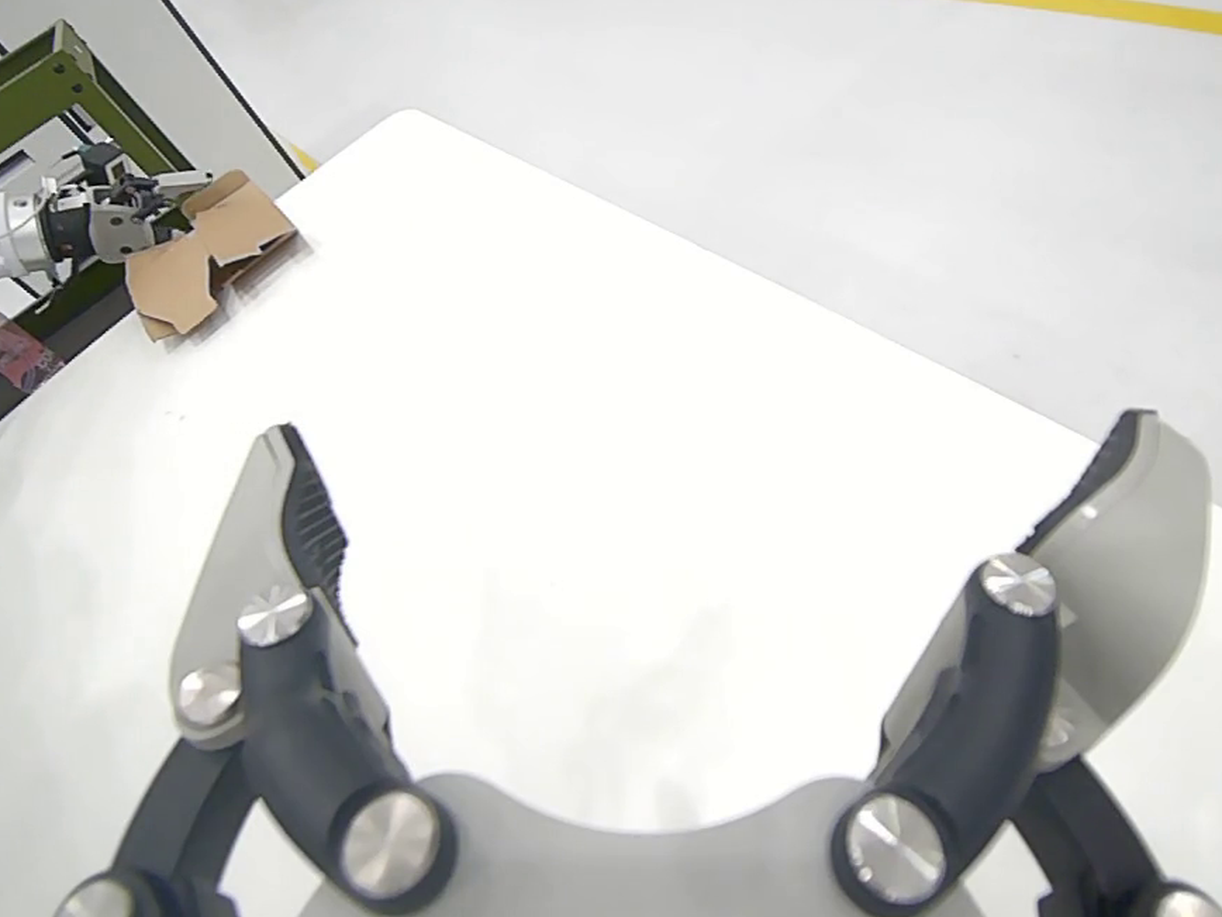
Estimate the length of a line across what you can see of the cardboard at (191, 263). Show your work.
Actual size ≈ 15.1 cm
Edge pixels: (139, 314), (265, 193)
Size in the image = √((265 − 139)² + (314 − 193)²) = 175 px
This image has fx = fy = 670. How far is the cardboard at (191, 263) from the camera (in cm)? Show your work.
Distance from the camera = focal length × actual size ÷ size in the image = 670 × 15.1 ÷ 175 = 57.8 cm
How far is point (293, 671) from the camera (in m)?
0.074
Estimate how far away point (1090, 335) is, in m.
1.013
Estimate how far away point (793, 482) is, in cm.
32.0
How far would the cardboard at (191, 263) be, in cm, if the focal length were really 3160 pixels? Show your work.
Distance from the camera = focal length × actual size ÷ size in the image = 3160 × 15.1 ÷ 175 = 272.7 cm
